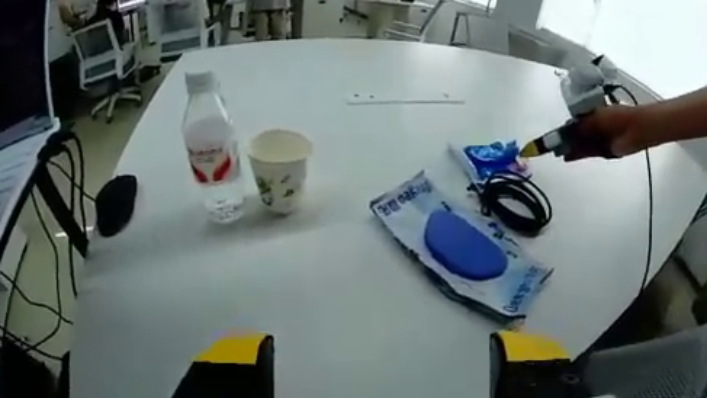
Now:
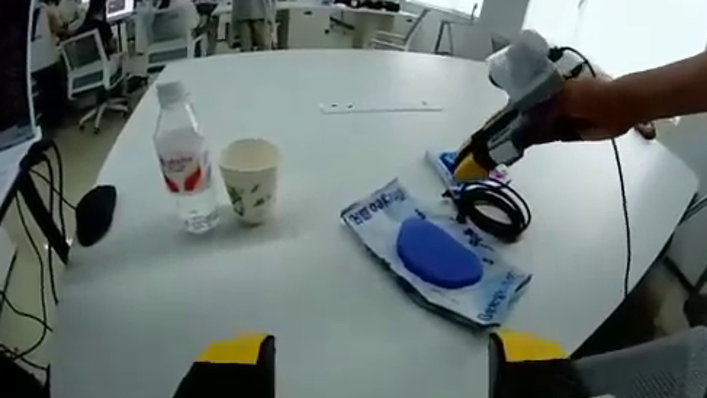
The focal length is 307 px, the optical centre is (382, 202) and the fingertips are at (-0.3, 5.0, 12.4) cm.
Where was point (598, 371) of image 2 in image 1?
[606, 368]
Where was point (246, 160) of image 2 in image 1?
[276, 151]
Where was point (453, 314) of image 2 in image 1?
[480, 305]
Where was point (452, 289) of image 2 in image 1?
[478, 281]
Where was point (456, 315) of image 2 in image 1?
[483, 307]
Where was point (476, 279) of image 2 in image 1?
[501, 272]
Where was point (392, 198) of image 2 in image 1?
[420, 190]
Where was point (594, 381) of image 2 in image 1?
[597, 381]
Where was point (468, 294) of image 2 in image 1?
[493, 286]
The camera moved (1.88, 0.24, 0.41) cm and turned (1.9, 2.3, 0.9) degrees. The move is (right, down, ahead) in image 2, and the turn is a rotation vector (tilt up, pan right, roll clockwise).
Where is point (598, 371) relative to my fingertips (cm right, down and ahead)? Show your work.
In image 1: (606, 368)
Lens distortion: too large to triangulate
Depth ≈ 20.0 cm
Right of the camera ≈ 20.2 cm
Down from the camera ≈ 15.7 cm
Offset = (right, down, depth) − fingertips = (20.2, 15.7, 20.0) − (-0.3, 5.0, 12.4) = (20.5, 10.7, 7.6) cm
Between the fingers? no
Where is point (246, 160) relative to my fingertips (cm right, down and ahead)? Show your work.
In image 1: (276, 151)
Lens distortion: too large to triangulate
Depth ≈ 31.6 cm
Right of the camera ≈ -15.2 cm
Down from the camera ≈ -4.7 cm
Offset = (right, down, depth) − fingertips = (-15.2, -4.7, 31.6) − (-0.3, 5.0, 12.4) = (-14.9, -9.7, 19.2) cm
Between the fingers? no
